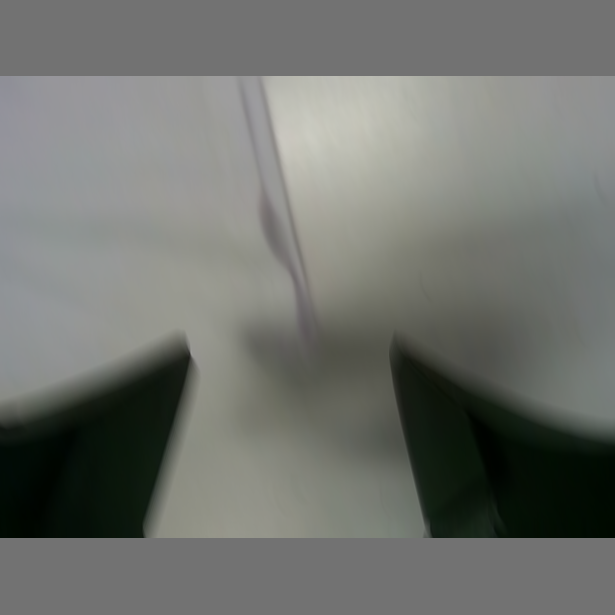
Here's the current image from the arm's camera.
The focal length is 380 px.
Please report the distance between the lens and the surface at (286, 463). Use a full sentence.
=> Seen from the camera, the surface at (286, 463) lies at a depth of 8.4 inches.
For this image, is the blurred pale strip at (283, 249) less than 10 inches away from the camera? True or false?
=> True.
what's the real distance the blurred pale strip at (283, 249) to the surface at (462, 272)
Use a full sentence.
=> A string stretched from the blurred pale strip at (283, 249) to the surface at (462, 272) would measure 3.2 inches.
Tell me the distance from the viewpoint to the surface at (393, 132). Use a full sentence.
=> From the viewpoint of this photo, the surface at (393, 132) is 6.0 inches away.
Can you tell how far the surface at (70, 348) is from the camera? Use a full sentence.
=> In camera coordinates, the surface at (70, 348) has a depth of 8.8 inches.
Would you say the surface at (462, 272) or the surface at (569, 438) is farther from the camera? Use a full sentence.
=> Checking the surface at (462, 272) against the surface at (569, 438), the farther from the camera turns out to be the surface at (462, 272).
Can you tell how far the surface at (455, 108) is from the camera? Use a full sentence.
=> The surface at (455, 108) lies at roughly 5.7 inches from the camera.
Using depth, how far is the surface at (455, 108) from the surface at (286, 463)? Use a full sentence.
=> The vector from the surface at (455, 108) to the surface at (286, 463) has a length of 7.6 inches.
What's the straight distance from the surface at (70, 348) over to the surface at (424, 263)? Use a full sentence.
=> The actual distance between the surface at (70, 348) and the surface at (424, 263) is close to 8.1 inches.
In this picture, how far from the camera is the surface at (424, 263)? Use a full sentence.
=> The distance between the lens and the surface at (424, 263) is 6.5 inches.
